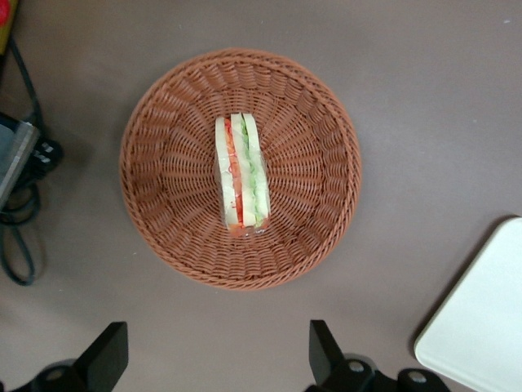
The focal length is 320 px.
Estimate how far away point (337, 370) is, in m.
0.10
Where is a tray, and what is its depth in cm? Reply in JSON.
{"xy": [489, 318], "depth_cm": 47.4}
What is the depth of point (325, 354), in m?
0.12
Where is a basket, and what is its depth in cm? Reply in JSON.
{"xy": [162, 171], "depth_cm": 42.8}
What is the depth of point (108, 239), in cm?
46.6
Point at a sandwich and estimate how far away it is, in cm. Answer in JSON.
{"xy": [240, 179], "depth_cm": 33.9}
